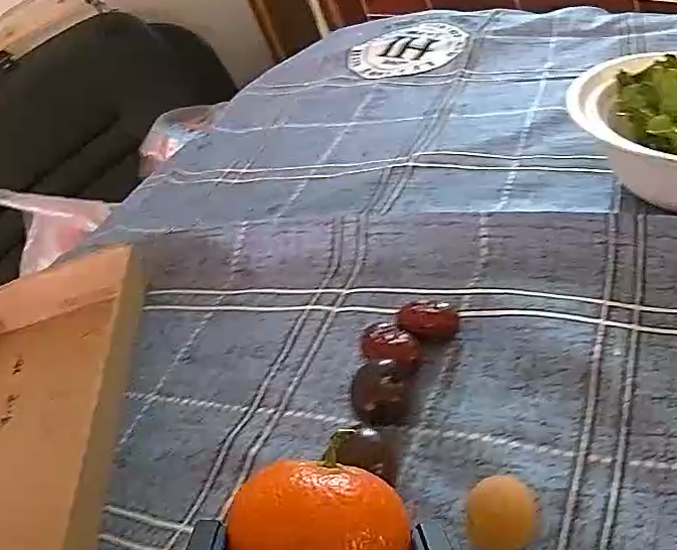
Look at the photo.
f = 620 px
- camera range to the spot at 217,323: 36.1cm
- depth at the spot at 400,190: 40.8cm
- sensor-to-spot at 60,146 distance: 116.0cm
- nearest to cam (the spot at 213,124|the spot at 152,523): the spot at 152,523
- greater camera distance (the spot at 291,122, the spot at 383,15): the spot at 383,15
